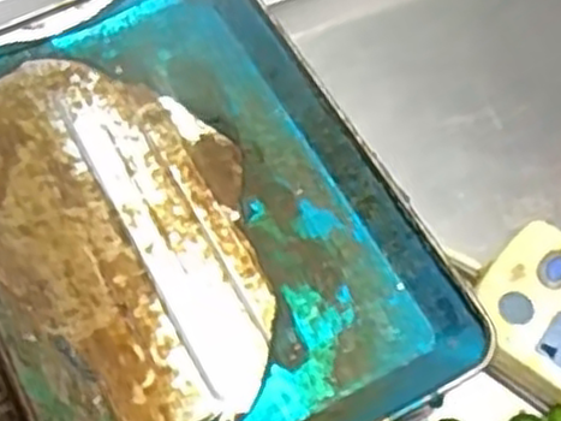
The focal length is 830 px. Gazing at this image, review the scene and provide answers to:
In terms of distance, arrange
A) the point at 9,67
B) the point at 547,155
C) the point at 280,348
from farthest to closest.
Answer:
the point at 547,155 → the point at 9,67 → the point at 280,348

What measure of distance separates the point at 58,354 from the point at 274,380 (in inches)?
4.61

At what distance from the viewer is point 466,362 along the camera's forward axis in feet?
1.47

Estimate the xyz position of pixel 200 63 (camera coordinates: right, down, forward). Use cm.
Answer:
(-5.2, -9.4, 53.2)

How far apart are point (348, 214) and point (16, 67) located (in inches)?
9.08

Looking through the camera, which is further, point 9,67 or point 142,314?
point 9,67

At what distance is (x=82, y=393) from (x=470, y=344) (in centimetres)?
20.7

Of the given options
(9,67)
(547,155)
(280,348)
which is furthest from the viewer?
(547,155)

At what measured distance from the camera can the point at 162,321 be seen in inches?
17.97

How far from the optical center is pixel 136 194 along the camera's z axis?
0.49 m

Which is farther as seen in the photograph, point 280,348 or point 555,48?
point 555,48

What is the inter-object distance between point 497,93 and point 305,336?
0.983 ft

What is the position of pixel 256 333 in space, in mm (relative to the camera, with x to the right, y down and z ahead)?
(-14, 68, 458)

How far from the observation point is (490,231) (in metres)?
0.61

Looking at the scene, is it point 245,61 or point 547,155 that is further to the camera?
point 547,155

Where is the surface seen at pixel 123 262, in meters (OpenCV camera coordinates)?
(-0.090, 0.030, 0.466)

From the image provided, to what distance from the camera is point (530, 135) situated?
2.135 ft

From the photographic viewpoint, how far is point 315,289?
469 millimetres

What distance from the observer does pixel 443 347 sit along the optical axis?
0.46 metres

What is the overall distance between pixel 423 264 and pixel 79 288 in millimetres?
192

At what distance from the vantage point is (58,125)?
50.1 centimetres

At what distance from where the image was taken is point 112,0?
1.780 ft

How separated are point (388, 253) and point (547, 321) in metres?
0.13
